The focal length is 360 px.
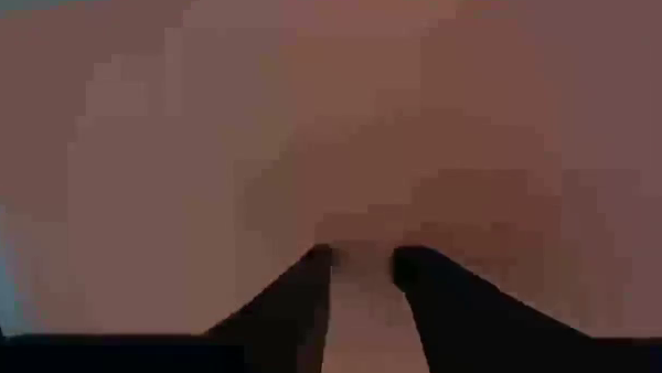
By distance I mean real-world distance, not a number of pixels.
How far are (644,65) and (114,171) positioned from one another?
0.514 ft

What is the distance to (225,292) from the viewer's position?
12.6 centimetres

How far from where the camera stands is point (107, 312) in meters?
0.142

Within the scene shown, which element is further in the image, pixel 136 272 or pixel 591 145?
pixel 136 272

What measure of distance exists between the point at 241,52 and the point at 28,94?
3.26 inches

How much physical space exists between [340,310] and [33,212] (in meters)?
0.124

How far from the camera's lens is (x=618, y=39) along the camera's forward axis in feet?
0.275

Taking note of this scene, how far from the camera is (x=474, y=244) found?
0.103 m

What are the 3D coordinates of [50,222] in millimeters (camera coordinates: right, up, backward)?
(-108, -14, -138)

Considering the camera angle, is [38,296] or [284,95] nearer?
[284,95]

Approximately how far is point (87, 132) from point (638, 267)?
0.174 metres

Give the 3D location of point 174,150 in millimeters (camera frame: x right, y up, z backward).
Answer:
(-51, 12, -118)

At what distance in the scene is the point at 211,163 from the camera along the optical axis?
116 mm

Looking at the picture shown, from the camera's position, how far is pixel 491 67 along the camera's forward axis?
9.1cm

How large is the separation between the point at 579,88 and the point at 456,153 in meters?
0.033

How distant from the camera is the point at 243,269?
0.123 meters

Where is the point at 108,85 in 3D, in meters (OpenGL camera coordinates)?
(-0.073, 0.033, -0.118)

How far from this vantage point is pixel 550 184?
94 mm

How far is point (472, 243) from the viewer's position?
10.3 centimetres

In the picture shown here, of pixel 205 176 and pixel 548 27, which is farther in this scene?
pixel 205 176

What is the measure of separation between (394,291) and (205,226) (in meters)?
0.066
